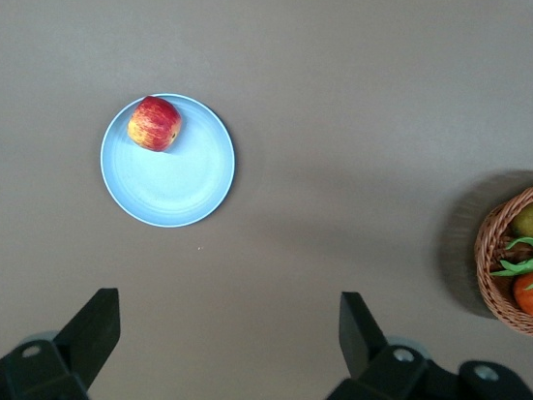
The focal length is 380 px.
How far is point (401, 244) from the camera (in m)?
0.603
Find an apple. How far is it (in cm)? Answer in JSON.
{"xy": [155, 123], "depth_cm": 50.4}
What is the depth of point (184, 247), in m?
0.603
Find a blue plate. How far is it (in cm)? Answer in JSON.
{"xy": [173, 182], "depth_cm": 58.1}
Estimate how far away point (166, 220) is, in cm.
58.1
